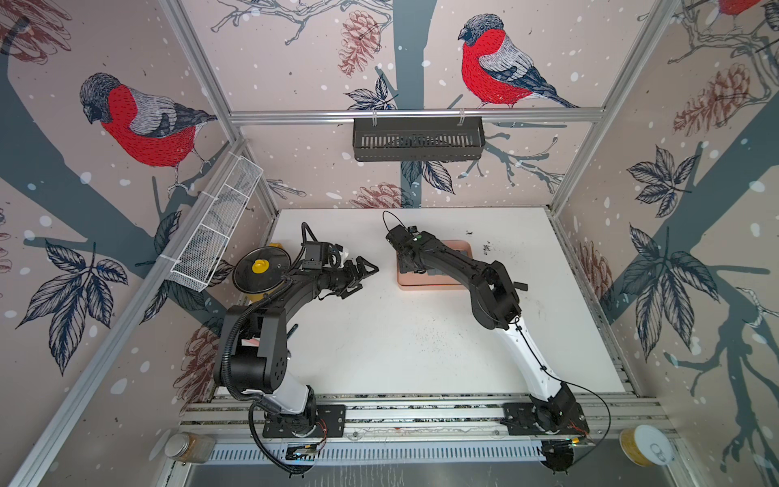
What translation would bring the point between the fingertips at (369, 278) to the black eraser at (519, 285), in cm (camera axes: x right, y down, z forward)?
49.9, 3.9, 9.7
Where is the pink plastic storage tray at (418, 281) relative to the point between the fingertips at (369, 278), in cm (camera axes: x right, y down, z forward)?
15.5, 2.3, 9.7
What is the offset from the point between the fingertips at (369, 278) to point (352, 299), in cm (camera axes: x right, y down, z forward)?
-5.2, 6.1, -1.3
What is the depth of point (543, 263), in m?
1.065
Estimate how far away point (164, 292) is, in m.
0.718
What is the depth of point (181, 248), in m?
0.686
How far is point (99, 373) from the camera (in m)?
0.498
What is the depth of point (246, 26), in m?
0.777
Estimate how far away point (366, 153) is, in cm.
92.8
